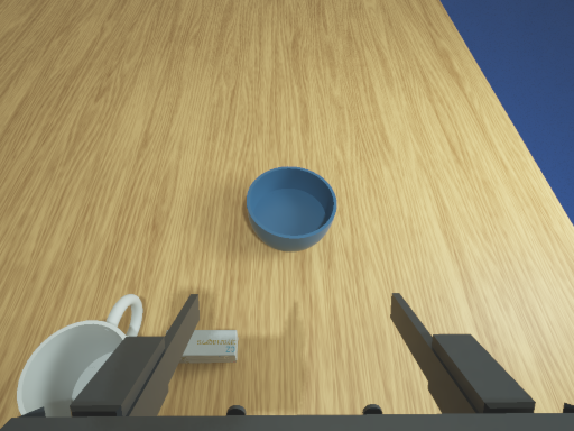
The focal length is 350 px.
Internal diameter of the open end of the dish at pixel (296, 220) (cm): 10 centimeters
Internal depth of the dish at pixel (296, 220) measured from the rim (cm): 3 centimeters
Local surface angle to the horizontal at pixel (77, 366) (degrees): 90 deg
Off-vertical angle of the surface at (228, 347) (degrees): 90 deg
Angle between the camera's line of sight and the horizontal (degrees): 54 deg
